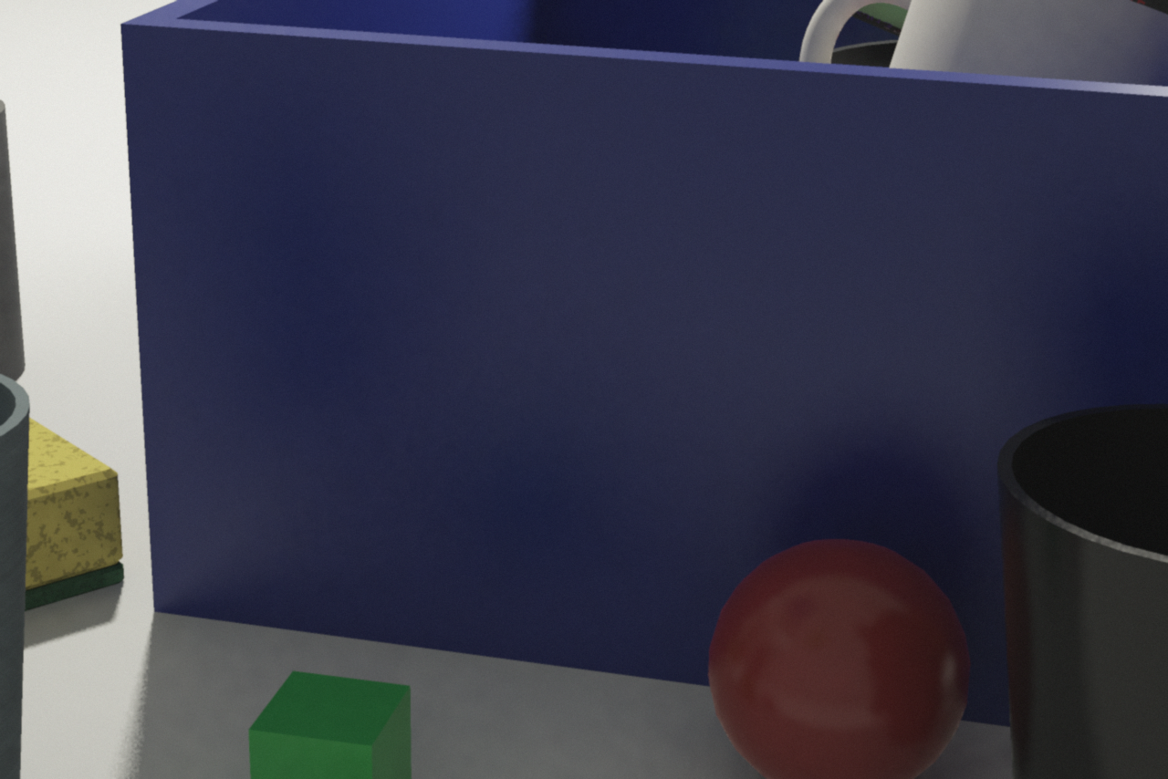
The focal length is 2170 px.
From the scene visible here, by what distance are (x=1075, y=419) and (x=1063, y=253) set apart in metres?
0.055

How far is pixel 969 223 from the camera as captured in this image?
1.734ft

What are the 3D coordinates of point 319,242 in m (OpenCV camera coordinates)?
(-0.070, -0.039, 0.573)

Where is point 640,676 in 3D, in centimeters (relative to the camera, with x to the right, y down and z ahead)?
(1.5, 7.8, 59.3)

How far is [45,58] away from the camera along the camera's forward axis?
1328 mm

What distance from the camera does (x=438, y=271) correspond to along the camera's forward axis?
568 mm

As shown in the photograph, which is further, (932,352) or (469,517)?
(469,517)

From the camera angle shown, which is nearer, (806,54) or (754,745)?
(754,745)

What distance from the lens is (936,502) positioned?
1.821 feet

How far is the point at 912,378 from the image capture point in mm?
545

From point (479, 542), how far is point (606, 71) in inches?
5.35

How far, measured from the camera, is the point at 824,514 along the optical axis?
564 mm

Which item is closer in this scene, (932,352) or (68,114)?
(932,352)

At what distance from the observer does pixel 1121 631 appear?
1.404 feet

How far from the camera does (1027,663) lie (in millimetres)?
455

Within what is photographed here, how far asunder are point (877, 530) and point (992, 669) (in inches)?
1.89

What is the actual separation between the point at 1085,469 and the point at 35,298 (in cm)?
52.6
